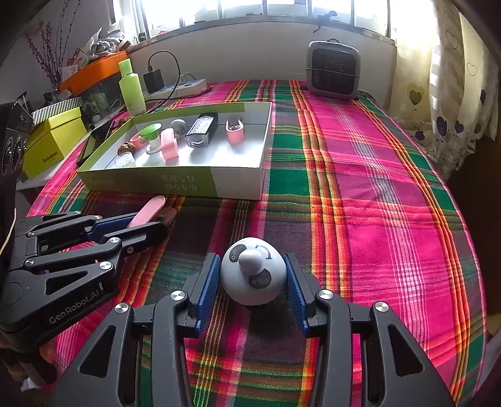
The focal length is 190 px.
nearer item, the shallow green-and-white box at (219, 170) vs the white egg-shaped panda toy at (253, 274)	The white egg-shaped panda toy.
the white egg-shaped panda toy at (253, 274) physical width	40 mm.
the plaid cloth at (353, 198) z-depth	158 mm.
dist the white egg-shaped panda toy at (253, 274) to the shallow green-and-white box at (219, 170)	84 mm.
